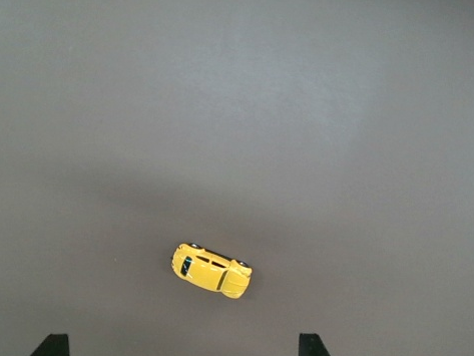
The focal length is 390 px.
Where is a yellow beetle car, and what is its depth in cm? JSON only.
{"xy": [218, 273], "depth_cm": 49.5}
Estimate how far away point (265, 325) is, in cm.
54.2
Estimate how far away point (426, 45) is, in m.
0.474
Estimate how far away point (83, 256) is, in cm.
53.7
